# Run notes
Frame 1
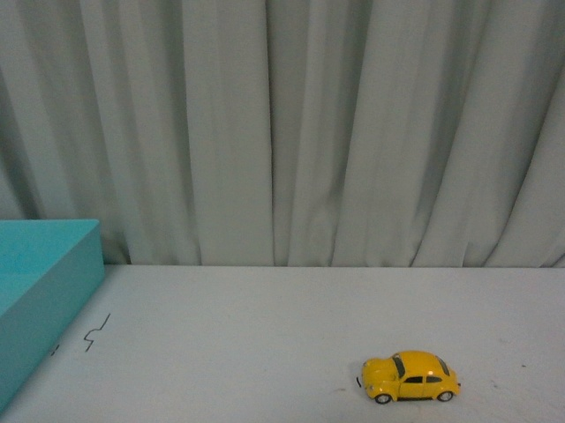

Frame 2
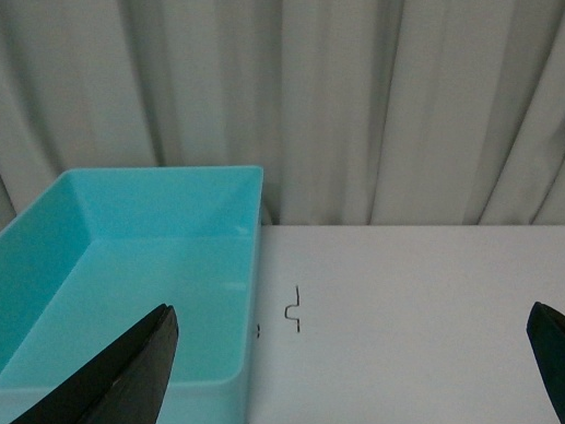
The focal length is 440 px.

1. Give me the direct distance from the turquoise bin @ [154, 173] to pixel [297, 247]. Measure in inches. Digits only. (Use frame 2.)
7.8
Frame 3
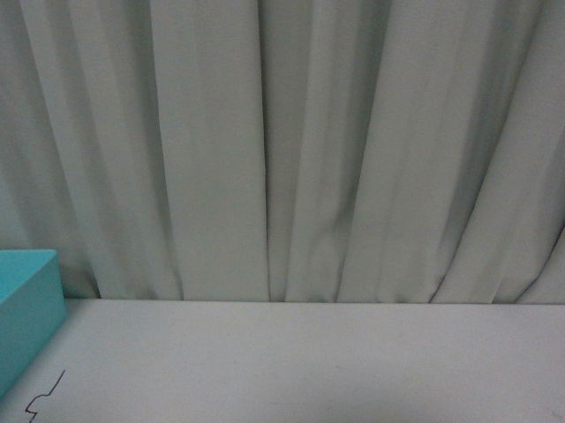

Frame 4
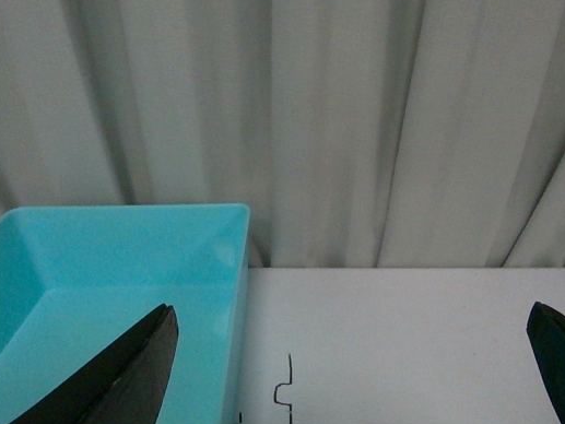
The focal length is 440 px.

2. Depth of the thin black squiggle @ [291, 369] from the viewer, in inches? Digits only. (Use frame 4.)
15.8
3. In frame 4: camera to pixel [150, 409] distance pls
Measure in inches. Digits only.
3.5
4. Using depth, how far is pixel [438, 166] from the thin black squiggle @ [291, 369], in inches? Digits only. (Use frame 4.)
9.6
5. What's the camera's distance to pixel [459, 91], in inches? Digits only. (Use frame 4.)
15.2
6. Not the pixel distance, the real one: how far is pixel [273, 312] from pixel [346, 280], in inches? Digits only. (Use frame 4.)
3.8
